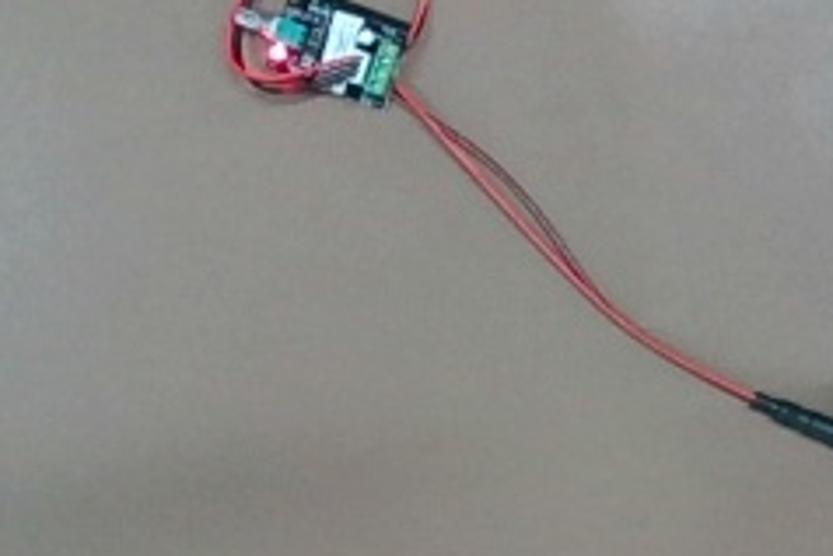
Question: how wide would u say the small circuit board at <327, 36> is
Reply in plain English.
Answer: For the small circuit board at <327, 36>, the width is 3.4 centimetres.

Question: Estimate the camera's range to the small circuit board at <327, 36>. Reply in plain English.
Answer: The distance from the camera to the small circuit board at <327, 36> comes out to 52.5 centimetres.

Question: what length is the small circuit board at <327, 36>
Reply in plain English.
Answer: Based on the photo, the length of the small circuit board at <327, 36> is estimated at 5.0 centimetres.

